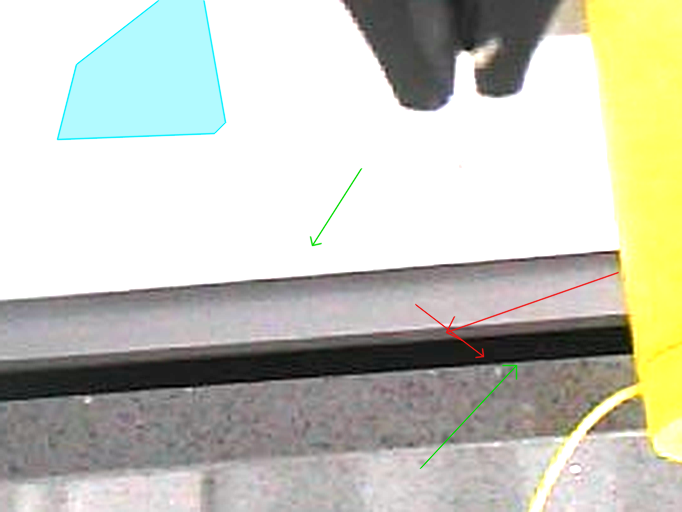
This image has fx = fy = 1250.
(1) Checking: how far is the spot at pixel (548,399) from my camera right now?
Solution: 22.1 in.
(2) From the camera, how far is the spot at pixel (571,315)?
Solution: 23.2 in.
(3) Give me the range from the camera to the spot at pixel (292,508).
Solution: 25.2 in.
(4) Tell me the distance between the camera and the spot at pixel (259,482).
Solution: 23.4 in.
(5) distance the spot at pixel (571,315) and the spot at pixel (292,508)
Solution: 6.9 in.
